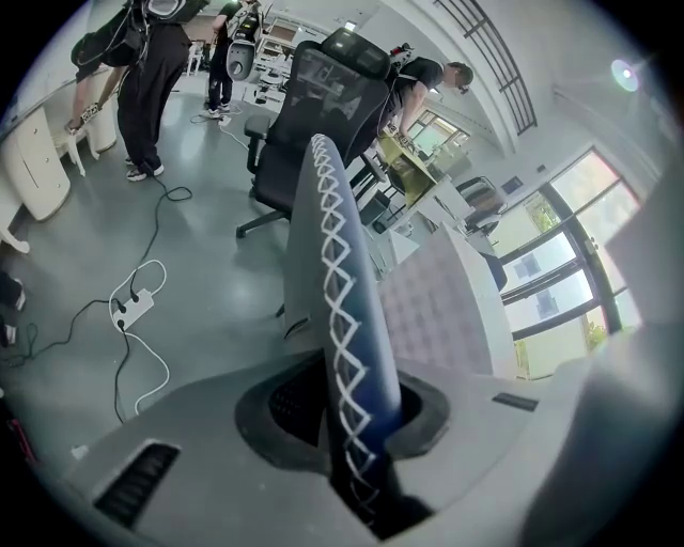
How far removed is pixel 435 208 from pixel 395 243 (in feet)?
0.998

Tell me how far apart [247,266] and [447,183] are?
1140 millimetres

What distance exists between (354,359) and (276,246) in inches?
39.78

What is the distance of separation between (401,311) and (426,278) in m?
0.161

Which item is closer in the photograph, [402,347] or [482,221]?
[402,347]

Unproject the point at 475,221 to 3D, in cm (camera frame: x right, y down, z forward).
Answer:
(283.5, -111.2, 275.2)

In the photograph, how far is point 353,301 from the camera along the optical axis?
7.2 centimetres

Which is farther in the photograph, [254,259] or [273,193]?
[254,259]

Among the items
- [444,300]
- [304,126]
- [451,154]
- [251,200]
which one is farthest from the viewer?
[451,154]

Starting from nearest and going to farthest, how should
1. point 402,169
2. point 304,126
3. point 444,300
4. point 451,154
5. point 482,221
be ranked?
1. point 444,300
2. point 304,126
3. point 451,154
4. point 402,169
5. point 482,221

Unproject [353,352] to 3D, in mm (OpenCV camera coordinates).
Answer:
(5, 33, 64)

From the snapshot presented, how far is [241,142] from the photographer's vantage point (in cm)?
120.6

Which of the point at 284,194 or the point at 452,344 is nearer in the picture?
the point at 452,344

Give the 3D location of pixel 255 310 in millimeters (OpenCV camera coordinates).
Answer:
(-430, 184, 752)

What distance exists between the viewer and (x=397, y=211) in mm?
1602

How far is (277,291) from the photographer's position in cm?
85.5

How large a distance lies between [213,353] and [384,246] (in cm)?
159.2

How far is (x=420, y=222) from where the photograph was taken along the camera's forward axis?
2.651 metres

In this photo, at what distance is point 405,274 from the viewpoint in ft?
2.001

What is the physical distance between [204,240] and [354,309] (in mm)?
1028

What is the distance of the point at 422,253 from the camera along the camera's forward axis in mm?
556

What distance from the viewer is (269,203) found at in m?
0.570

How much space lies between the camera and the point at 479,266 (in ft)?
1.963
